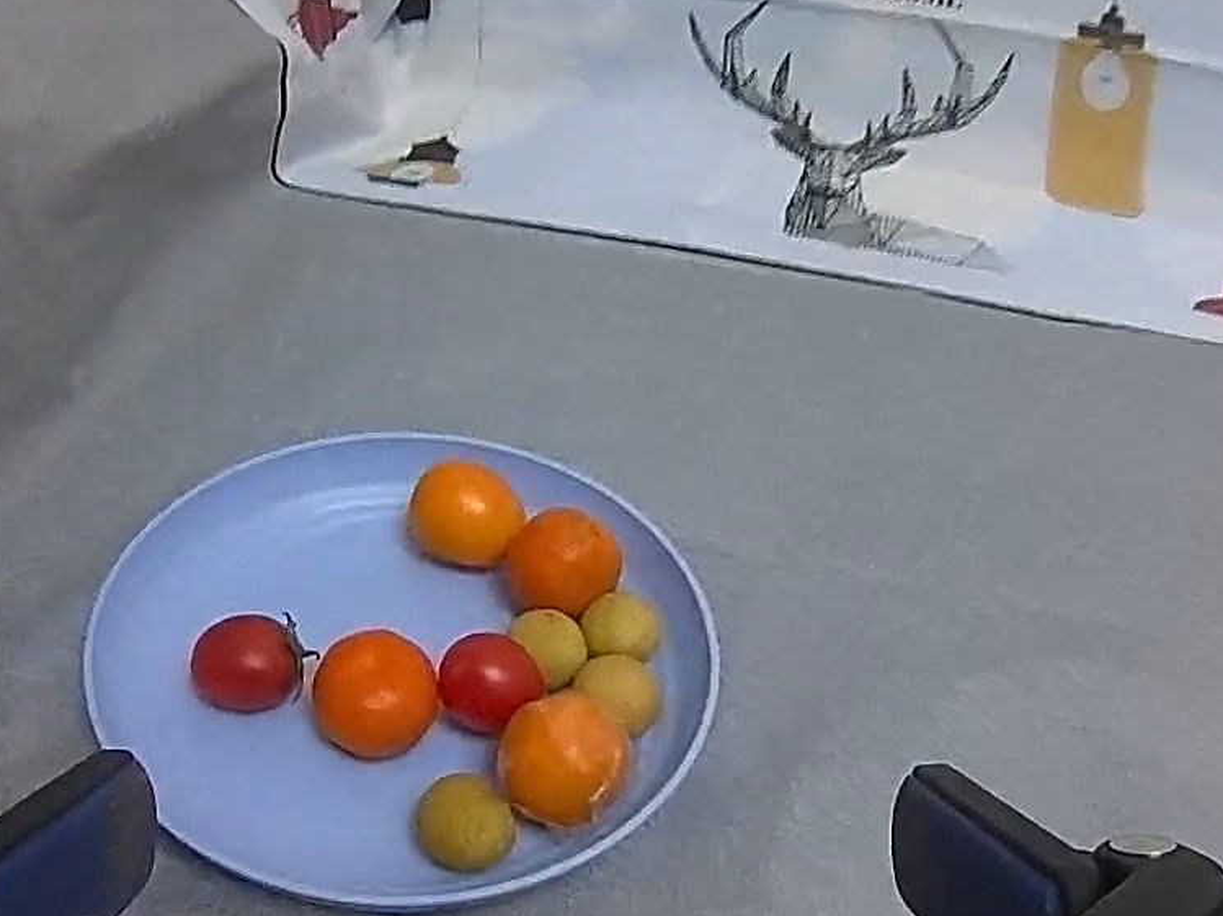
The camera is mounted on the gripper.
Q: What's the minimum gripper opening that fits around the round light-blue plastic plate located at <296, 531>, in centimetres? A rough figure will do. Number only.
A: 19
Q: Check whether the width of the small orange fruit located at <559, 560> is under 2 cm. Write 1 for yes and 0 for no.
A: 0
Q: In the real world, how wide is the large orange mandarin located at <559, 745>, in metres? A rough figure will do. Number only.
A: 0.04
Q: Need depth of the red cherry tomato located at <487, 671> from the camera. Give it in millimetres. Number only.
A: 357
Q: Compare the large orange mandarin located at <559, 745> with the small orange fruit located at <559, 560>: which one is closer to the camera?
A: large orange mandarin
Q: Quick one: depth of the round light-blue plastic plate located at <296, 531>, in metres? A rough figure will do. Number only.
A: 0.43
